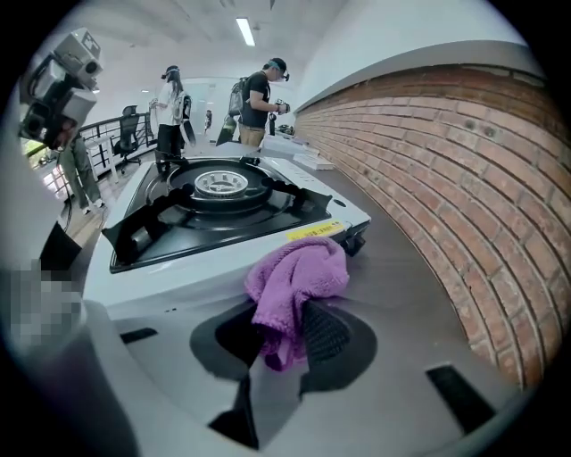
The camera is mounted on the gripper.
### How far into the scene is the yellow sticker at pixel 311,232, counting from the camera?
About 130 mm.

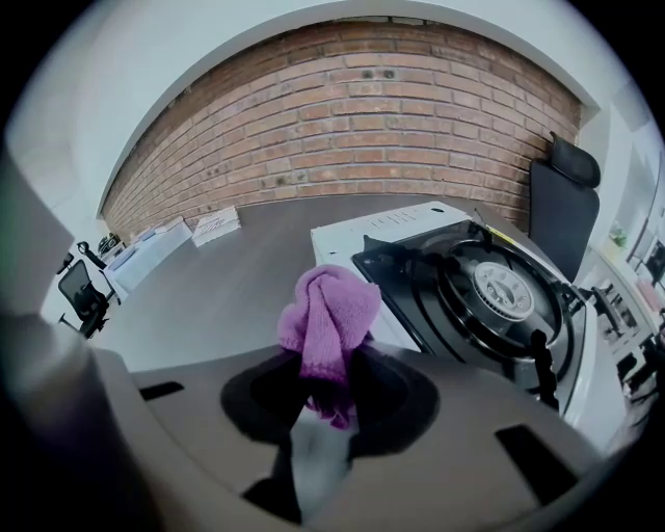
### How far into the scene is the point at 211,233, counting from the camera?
About 451 mm.

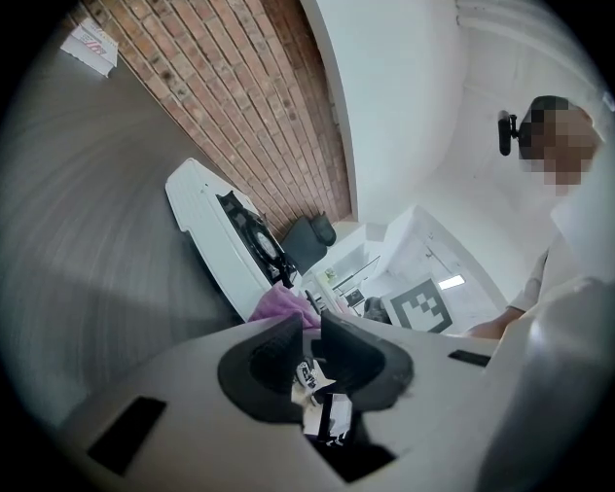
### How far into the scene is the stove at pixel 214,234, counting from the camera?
About 199 mm.

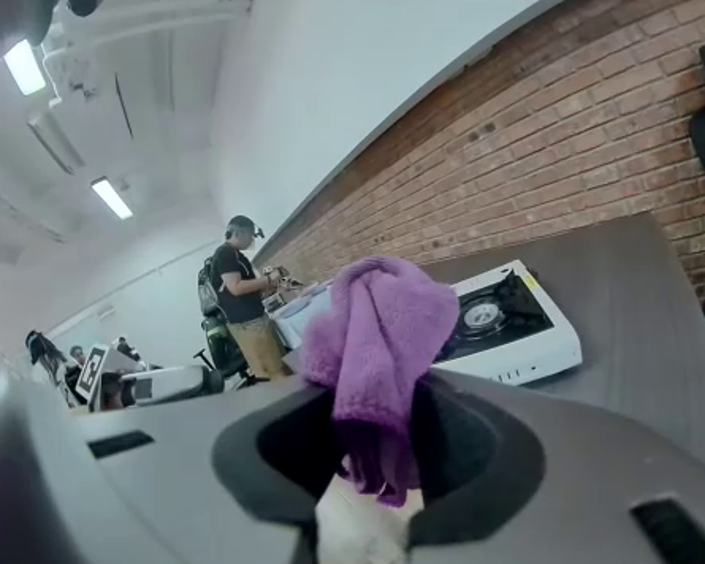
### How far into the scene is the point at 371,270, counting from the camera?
About 120 mm.

